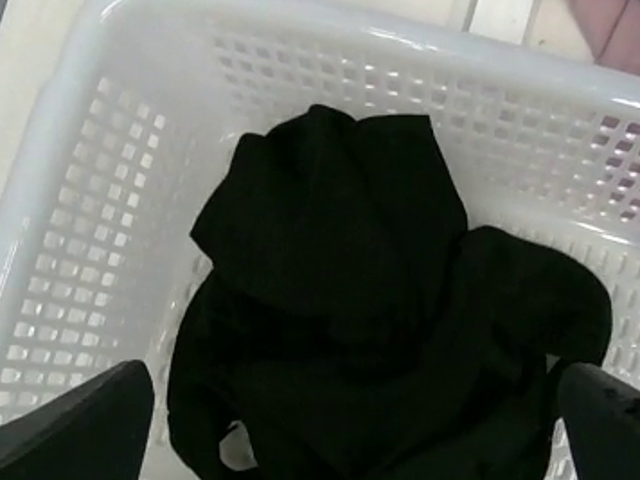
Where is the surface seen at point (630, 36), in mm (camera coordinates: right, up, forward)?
(164, 107, 367)

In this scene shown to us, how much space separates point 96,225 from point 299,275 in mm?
105

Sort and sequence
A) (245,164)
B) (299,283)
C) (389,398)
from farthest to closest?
1. (245,164)
2. (299,283)
3. (389,398)

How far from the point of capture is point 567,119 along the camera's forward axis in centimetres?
29.2

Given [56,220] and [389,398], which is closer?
[389,398]

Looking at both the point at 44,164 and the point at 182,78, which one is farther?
the point at 182,78

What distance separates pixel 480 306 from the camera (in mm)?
294

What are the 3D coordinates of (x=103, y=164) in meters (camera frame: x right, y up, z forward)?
(-0.100, 0.035, 0.338)

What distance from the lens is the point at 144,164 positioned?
0.363 meters

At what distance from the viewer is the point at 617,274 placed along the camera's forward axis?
14.06 inches

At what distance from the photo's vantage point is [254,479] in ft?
1.108

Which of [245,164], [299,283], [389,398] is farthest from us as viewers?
[245,164]

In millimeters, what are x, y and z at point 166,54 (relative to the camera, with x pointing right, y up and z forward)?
(-70, 85, 336)

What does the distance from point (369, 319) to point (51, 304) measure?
14.8cm

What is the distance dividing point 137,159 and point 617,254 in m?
0.250

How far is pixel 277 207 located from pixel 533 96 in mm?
120

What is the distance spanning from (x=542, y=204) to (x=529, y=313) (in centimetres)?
6.2

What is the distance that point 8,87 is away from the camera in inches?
17.12

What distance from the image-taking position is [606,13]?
0.370m

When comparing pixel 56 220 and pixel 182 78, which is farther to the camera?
pixel 182 78

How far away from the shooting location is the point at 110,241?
0.351m

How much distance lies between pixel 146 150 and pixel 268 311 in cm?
10.4

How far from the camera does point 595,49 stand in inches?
14.84
